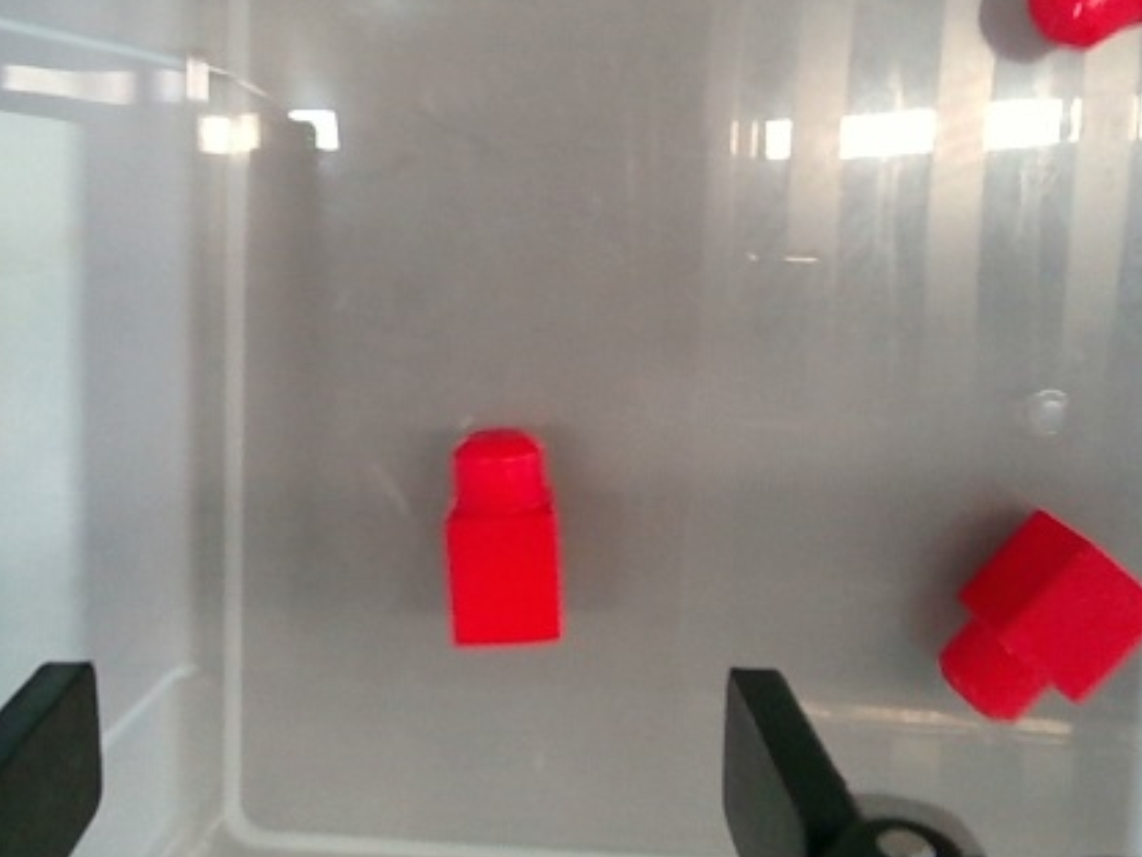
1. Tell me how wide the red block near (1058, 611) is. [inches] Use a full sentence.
In reality, the red block near (1058, 611) is 2.3 inches wide.
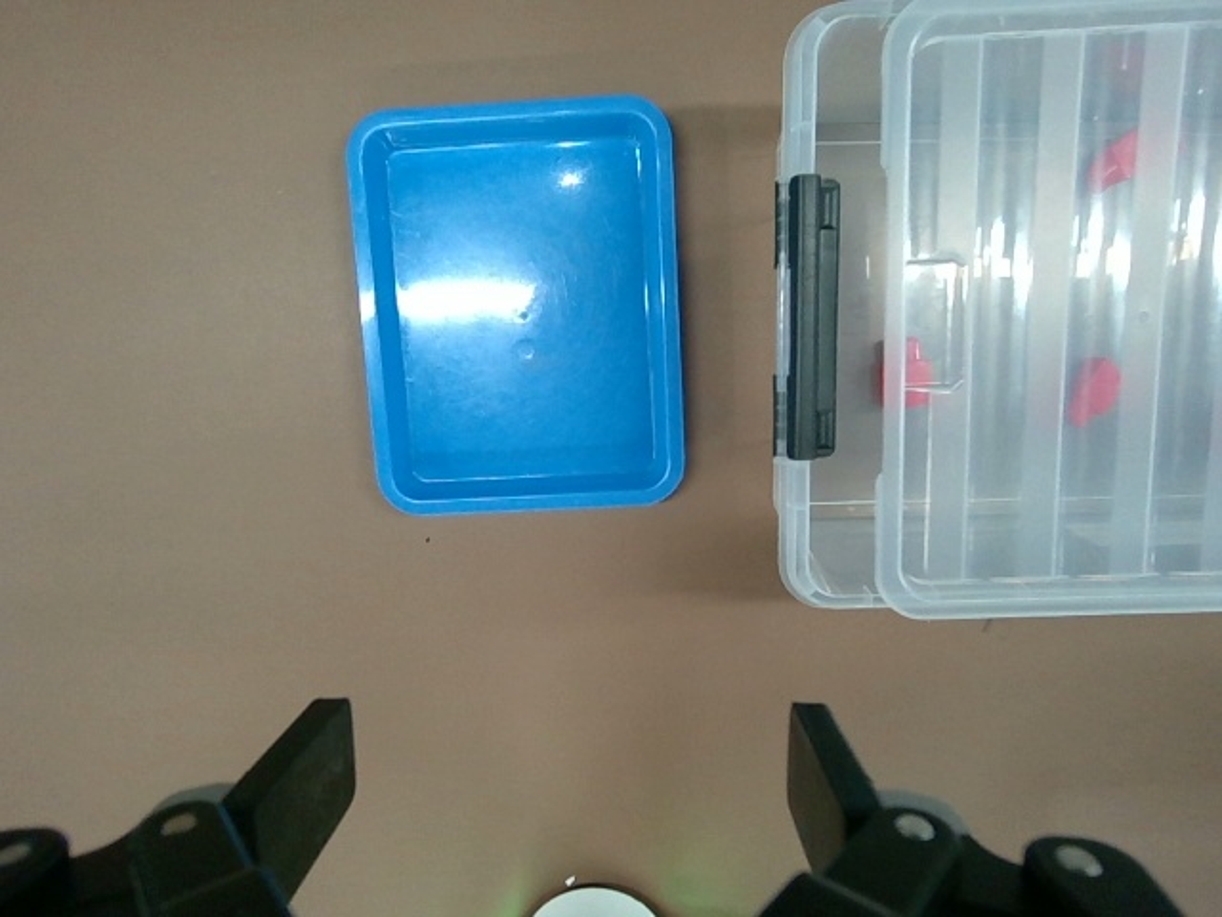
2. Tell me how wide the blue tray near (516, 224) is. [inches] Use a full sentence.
In reality, the blue tray near (516, 224) is 10.3 inches wide.
